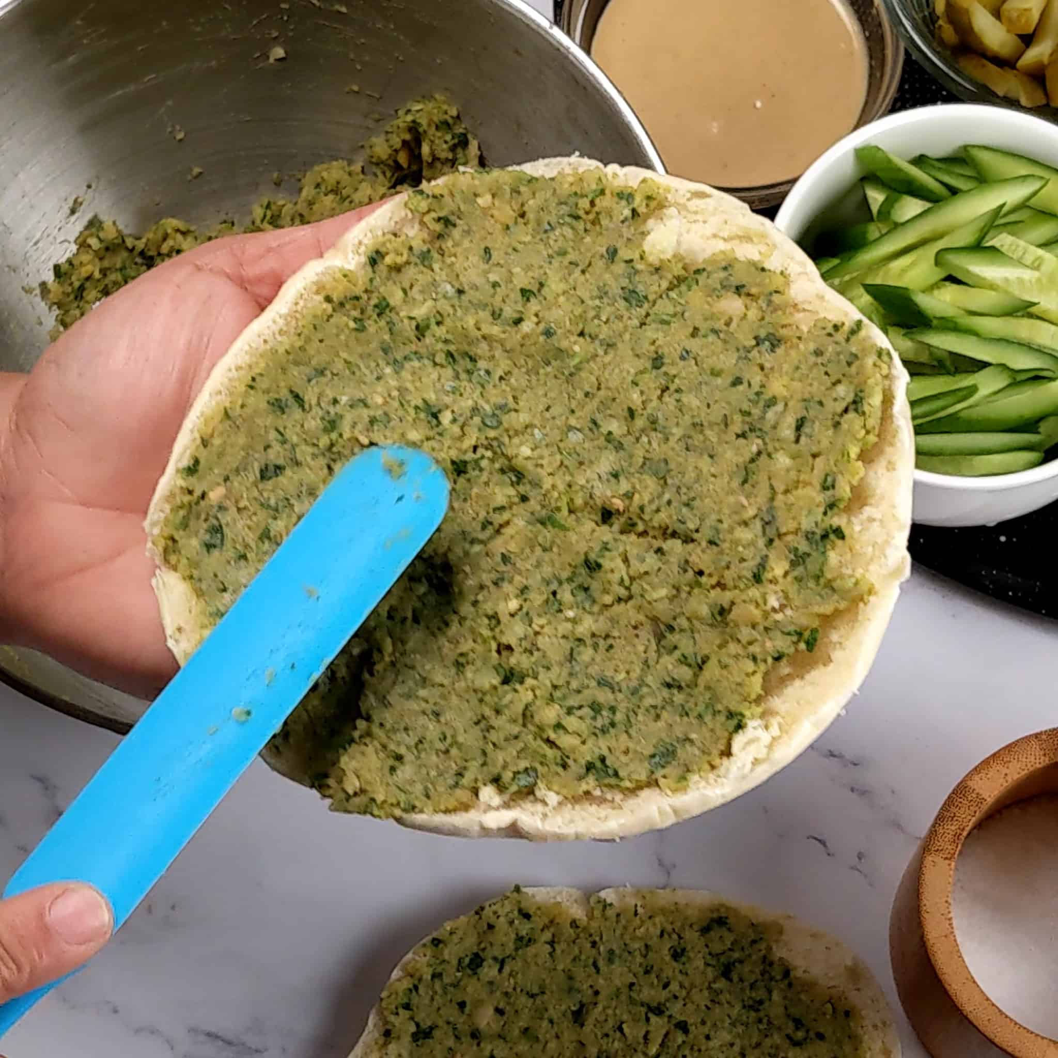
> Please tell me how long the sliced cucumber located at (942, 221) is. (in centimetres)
Around 6.6cm.
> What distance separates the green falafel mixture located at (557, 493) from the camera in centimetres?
Around 37.2cm.
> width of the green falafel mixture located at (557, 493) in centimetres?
Around 16.2cm.
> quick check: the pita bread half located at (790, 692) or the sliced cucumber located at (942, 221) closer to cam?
The pita bread half.
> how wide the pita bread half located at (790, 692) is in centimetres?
Around 15.8cm.
